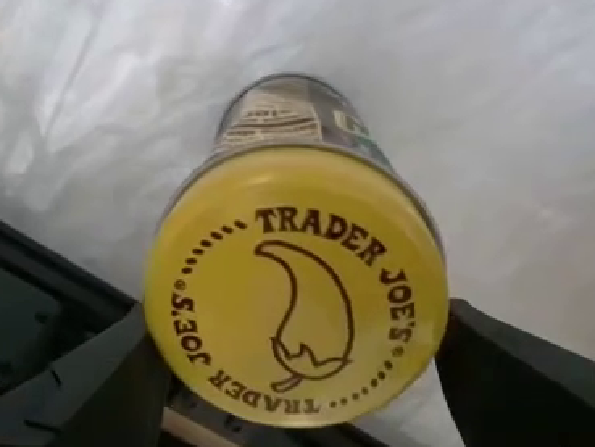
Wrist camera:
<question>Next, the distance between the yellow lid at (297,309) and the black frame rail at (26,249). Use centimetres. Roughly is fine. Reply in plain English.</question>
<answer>The distance separating the yellow lid at (297,309) and the black frame rail at (26,249) is roughly 15cm.</answer>
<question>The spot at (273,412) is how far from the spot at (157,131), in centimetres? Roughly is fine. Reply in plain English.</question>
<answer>Measured point to point, the spot at (157,131) and the spot at (273,412) are 12cm apart.</answer>
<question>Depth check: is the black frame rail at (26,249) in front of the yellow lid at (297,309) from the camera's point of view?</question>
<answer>No</answer>
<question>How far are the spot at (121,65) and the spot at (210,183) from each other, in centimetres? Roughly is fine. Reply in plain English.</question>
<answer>The distance separating the spot at (121,65) and the spot at (210,183) is roughly 12cm.</answer>
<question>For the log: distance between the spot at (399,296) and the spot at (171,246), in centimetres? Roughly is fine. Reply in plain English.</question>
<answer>Going straight from the spot at (399,296) to the spot at (171,246) covers 4cm.</answer>
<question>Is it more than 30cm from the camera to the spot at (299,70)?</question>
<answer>No</answer>
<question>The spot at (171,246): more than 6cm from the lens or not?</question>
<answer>Yes</answer>
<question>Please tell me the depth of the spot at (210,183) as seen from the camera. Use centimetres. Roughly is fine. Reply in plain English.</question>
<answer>Seen from the camera, the spot at (210,183) lies at a depth of 8cm.</answer>
